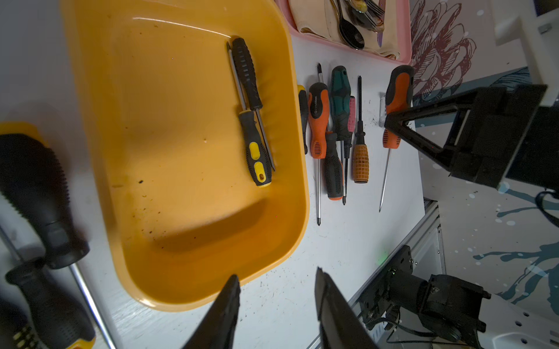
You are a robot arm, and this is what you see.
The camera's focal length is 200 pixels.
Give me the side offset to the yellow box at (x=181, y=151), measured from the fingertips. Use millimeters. 96 mm to the left
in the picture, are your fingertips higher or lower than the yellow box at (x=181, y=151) lower
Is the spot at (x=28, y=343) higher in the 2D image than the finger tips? no
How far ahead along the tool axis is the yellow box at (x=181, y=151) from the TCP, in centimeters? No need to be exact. 12 cm
